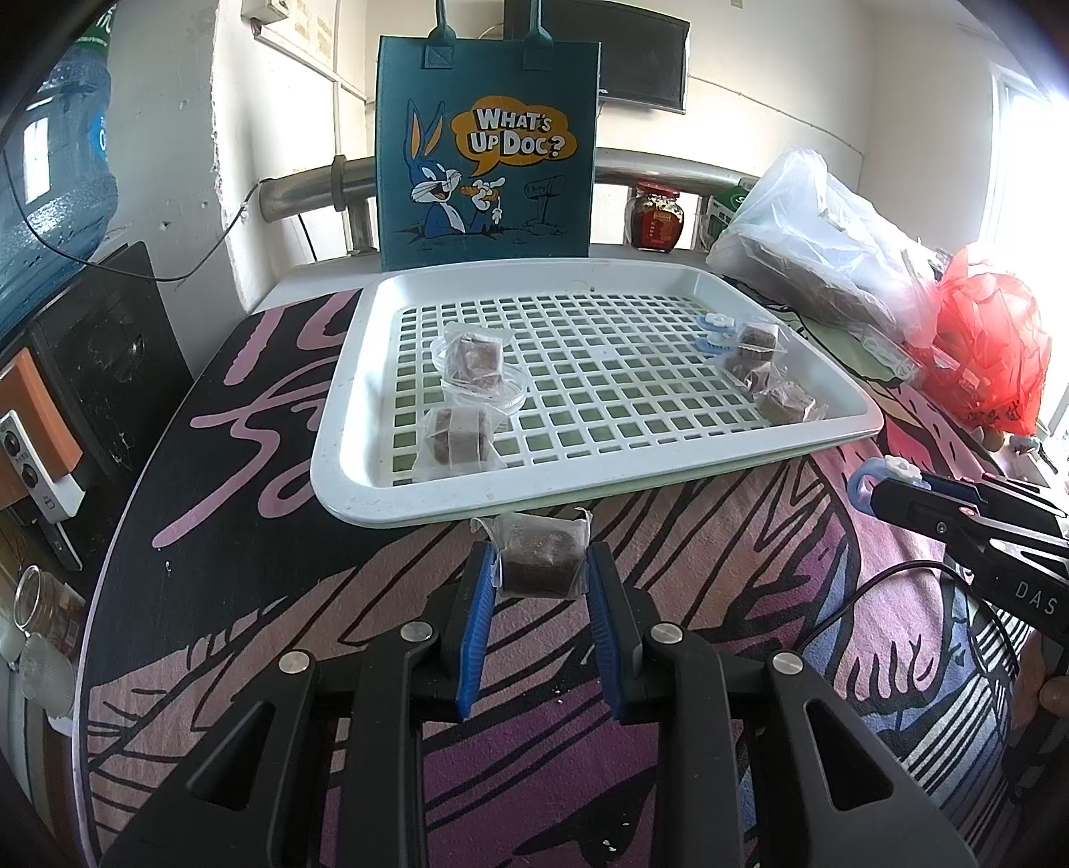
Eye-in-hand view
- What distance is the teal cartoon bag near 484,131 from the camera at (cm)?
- 35.9 centimeters
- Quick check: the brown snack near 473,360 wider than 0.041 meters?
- no
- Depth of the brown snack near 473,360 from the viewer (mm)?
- 198 millimeters
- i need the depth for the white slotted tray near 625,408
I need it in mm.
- 217 millimeters
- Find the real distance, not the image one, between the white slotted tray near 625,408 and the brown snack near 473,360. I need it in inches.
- 3.3 inches
